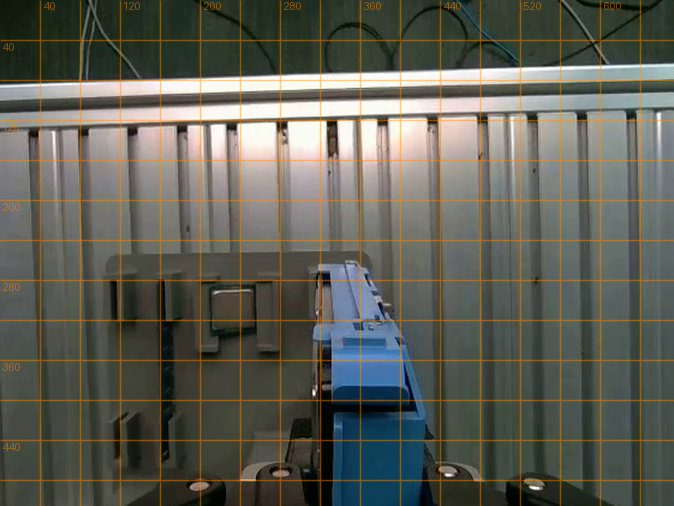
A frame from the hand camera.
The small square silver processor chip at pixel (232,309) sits 36 cm from the camera.
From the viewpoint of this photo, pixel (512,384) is 39 cm away.
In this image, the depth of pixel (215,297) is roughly 36 cm.
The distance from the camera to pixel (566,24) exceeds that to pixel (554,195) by 85 cm.
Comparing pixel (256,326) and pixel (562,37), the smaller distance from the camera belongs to pixel (256,326).
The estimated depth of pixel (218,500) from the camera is 10 cm.
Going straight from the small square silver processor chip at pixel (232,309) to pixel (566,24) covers 127 cm.
